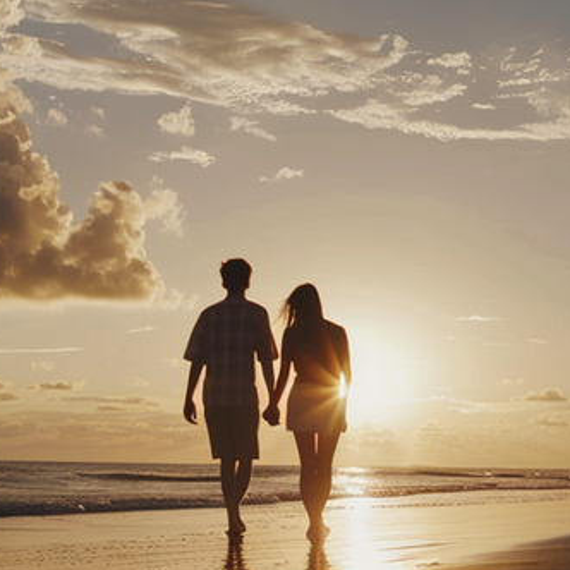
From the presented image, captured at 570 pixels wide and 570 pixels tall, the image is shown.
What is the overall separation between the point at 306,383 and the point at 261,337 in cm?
60

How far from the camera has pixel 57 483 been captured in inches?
1372

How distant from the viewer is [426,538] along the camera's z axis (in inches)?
382

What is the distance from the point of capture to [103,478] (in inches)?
1695

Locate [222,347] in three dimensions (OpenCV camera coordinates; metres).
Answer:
(-0.57, 0.58, 9.27)

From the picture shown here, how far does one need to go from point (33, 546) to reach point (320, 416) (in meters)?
3.14

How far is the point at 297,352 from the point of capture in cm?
945

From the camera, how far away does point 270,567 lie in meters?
7.12

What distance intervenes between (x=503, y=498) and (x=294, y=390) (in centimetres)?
1330

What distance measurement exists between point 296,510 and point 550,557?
957cm

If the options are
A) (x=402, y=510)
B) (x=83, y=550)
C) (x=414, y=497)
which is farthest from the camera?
(x=414, y=497)

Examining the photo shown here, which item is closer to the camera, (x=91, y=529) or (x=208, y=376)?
(x=208, y=376)

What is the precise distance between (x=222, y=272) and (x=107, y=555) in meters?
2.77

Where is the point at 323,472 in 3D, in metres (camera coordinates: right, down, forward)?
(0.36, 1.73, 9.24)

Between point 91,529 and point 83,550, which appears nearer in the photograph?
point 83,550

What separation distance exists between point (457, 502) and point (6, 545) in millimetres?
11626

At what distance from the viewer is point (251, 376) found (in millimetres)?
9319

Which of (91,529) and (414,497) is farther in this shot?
(414,497)

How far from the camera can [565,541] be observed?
8659 mm

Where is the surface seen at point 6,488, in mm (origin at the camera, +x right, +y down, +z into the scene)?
(-7202, 5247, 25711)

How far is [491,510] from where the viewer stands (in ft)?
51.3

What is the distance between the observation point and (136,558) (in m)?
8.23

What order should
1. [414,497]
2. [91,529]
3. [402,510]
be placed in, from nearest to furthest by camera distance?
1. [91,529]
2. [402,510]
3. [414,497]
